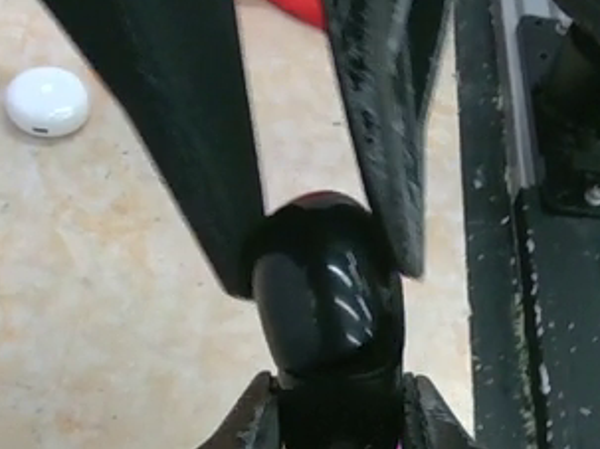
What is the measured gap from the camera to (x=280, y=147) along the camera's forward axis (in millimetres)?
506

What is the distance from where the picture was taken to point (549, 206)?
1.632ft

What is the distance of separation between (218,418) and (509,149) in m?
0.293

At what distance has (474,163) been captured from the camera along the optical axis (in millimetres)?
544

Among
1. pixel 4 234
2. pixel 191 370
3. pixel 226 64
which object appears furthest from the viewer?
pixel 4 234

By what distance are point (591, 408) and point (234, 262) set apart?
0.345 metres

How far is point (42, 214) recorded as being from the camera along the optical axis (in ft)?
1.471

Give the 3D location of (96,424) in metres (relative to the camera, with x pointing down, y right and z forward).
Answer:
(0.098, -0.099, 0.376)

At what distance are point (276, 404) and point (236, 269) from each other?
0.024m

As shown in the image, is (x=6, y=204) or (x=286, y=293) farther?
(x=6, y=204)

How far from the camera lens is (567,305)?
458 millimetres

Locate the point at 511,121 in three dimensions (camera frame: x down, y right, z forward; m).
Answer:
(-0.074, 0.153, 0.560)

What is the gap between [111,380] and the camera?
392mm

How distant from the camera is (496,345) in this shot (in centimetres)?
44.9

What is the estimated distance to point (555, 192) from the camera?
50.3 cm

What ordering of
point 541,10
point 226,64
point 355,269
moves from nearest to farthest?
point 355,269 < point 226,64 < point 541,10

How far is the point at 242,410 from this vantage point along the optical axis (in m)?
0.125

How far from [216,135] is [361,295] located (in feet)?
0.125

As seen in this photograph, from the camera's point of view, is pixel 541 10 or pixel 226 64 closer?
pixel 226 64

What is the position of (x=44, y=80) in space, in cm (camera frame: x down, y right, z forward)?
(-8.6, -15.3, 48.5)

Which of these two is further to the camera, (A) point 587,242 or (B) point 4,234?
(A) point 587,242

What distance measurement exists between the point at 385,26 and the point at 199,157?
3.7 cm
